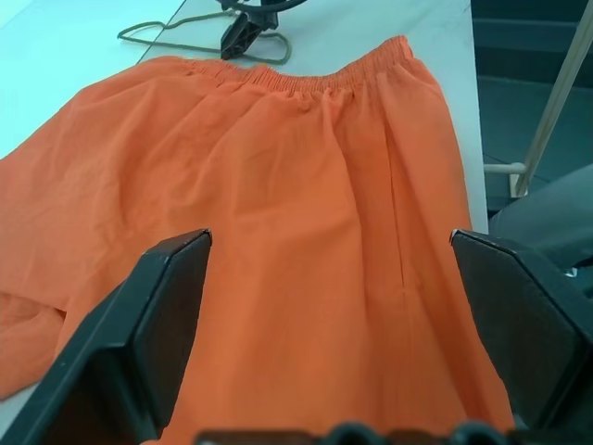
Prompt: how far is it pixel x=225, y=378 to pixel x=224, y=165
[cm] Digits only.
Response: 14.6

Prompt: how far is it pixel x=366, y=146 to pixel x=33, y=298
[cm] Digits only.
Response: 24.9

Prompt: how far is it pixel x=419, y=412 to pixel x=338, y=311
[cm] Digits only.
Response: 5.9

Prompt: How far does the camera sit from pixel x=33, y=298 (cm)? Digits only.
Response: 24.1

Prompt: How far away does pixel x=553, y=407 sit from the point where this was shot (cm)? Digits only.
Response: 6.4

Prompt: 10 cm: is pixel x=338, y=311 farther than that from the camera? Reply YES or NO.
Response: YES

